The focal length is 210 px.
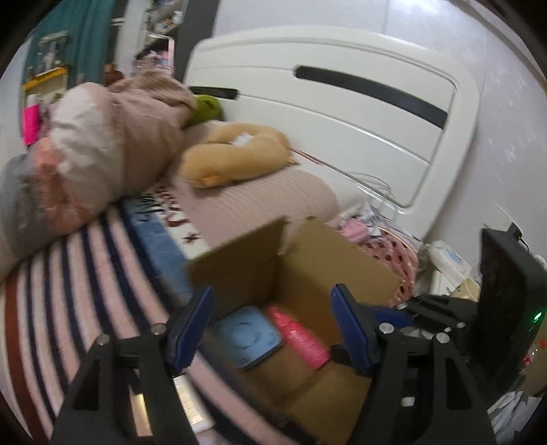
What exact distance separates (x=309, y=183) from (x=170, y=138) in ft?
1.281

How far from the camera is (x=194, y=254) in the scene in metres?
0.404

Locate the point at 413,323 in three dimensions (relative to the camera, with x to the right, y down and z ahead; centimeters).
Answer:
(11.9, 7.8, 13.6)

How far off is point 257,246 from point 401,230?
0.491 m

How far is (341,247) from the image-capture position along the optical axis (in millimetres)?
243

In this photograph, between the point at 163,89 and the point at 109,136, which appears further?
the point at 163,89

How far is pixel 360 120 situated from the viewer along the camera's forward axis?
51.9cm

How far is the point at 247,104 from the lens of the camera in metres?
0.773

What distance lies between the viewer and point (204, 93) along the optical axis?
92.6cm

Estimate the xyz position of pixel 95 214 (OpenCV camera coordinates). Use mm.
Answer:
(-475, -47, 412)

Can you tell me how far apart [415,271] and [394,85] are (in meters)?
0.516

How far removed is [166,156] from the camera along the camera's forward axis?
516mm

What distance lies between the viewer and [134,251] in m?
0.382

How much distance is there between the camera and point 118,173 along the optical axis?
0.401 m

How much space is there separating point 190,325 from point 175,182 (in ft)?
1.837

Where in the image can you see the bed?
(68,274)

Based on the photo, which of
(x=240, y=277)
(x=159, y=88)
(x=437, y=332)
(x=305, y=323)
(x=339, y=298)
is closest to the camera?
(x=339, y=298)

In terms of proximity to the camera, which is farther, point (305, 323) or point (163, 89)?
point (163, 89)
